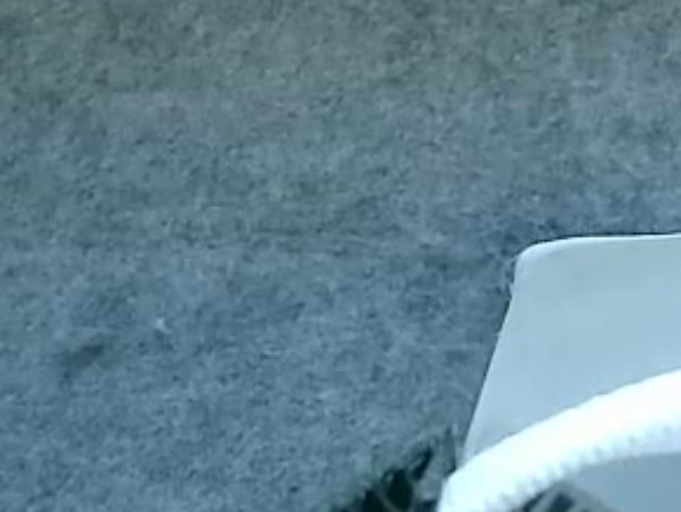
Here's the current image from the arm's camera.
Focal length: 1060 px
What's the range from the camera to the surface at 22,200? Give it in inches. Roughly 14.0 in.
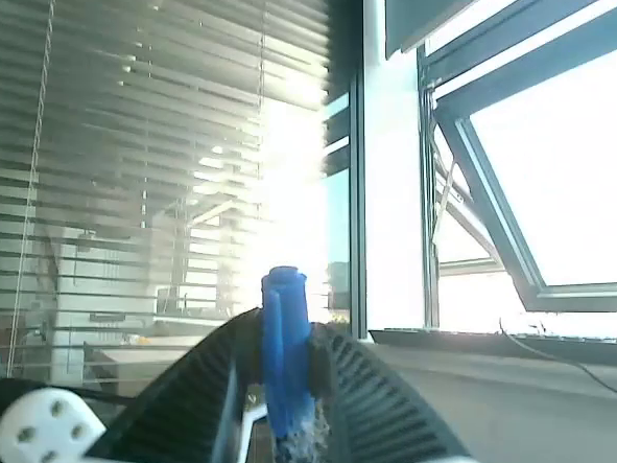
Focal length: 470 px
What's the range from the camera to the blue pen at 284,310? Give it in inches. Roughly 4.7 in.
